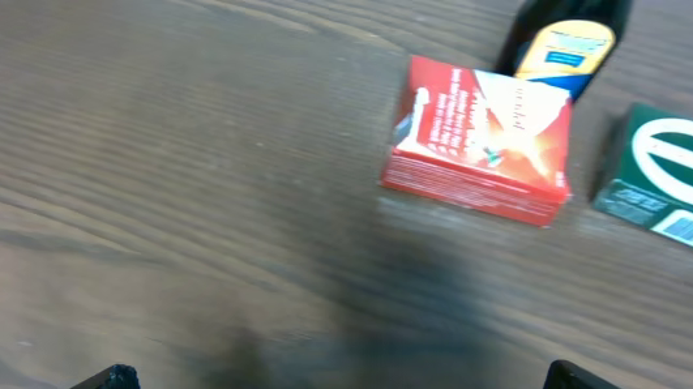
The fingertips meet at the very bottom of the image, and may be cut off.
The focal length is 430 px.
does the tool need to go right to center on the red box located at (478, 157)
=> yes
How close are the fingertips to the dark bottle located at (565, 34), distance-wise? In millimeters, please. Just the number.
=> 203
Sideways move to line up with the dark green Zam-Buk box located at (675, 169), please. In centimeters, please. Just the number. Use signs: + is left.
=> -17
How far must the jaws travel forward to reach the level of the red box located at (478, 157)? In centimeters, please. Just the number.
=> 12
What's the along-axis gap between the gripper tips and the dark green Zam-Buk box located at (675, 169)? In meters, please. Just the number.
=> 0.13
